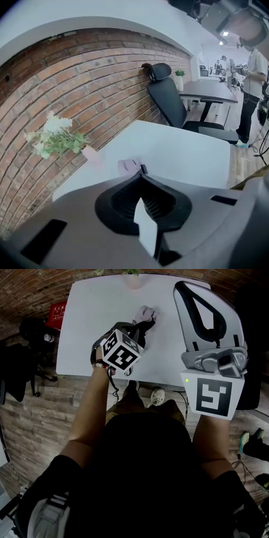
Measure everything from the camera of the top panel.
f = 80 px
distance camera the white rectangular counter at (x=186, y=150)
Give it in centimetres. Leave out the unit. 29
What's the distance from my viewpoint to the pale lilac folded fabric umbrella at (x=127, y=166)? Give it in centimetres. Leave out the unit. 25
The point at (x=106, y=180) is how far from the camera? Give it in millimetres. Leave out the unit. 323
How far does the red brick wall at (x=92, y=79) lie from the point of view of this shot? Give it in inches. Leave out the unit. 14
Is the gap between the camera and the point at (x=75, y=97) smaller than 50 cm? yes
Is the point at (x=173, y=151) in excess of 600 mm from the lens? no
